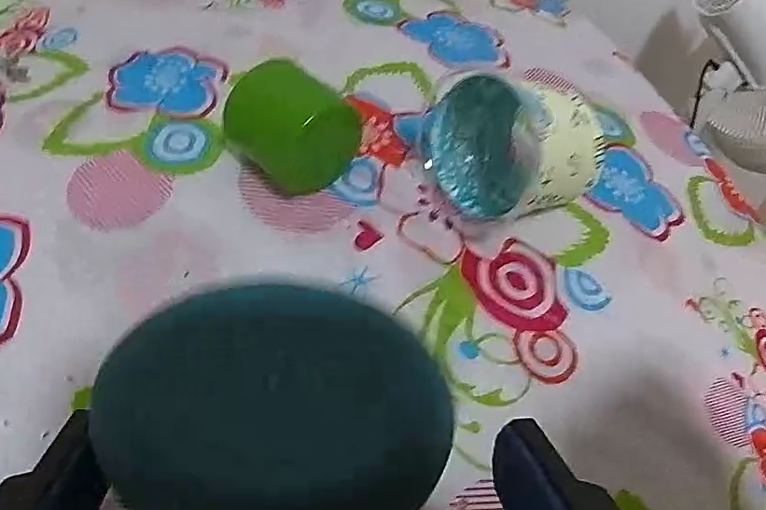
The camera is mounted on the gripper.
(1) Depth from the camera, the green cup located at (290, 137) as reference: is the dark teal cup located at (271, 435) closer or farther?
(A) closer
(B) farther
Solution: A
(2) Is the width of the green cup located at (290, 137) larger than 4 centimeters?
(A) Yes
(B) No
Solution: A
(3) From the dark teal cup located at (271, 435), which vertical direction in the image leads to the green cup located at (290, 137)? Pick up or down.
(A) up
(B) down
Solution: A
